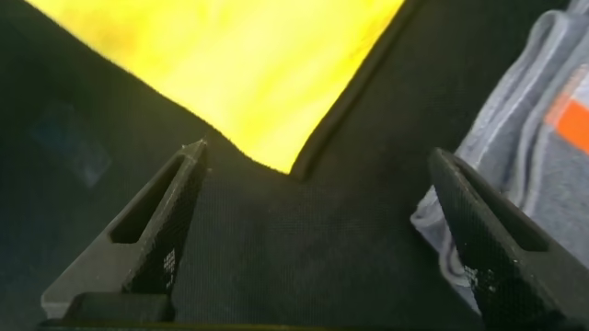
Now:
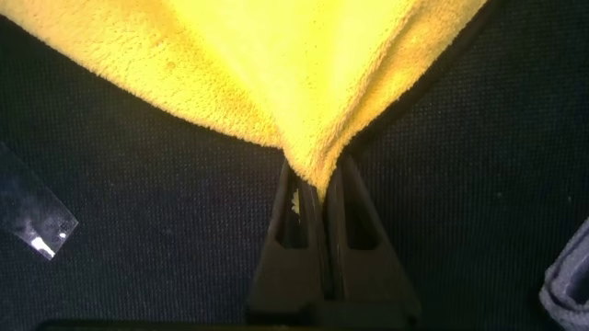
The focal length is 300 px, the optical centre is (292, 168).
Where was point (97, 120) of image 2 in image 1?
[133, 98]
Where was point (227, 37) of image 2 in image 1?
[214, 50]
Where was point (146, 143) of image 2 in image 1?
[161, 112]
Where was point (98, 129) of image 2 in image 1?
[133, 103]
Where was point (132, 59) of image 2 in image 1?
[158, 61]
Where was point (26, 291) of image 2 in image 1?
[74, 206]
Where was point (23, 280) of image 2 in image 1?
[74, 199]
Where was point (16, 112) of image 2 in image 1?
[86, 92]
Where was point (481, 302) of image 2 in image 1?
[374, 224]
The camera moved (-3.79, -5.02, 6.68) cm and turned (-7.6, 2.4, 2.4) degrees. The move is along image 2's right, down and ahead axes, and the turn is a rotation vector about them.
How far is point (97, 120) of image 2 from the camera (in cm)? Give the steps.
Same point in image 1: (133, 98)
Lens distortion: small
Without the rotation = (133, 98) rotated by (7.6, -2.4, -2.4) degrees = (106, 60)
Parallax in y = 60 − 120 = -60 px
Pixels from centre = 60 − 168 = -108 px
Depth = (focal length × move down − pixels from centre × move ahead) / parallax = (300 × (-5.02) − (-108) × 6.68) / (-60) = (-1506 − (-721.44)) / (-60) = -784.56 / (-60) = 13.1 cm
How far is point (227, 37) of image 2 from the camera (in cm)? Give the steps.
Same point in image 1: (214, 50)
Lens distortion: small
Without the rotation = (214, 50) rotated by (7.6, -2.4, -2.4) degrees = (189, 3)
Parallax in x = 189 − 227 = -38 px
Pixels from centre = 189 − 292 = -103 px
Depth = (focal length × move right − pixels from centre × move ahead) / parallax = (300 × (-3.79) − (-103) × 6.68) / (-38) = (-1137 − (-688.04)) / (-38) = -448.96 / (-38) = 11.8 cm
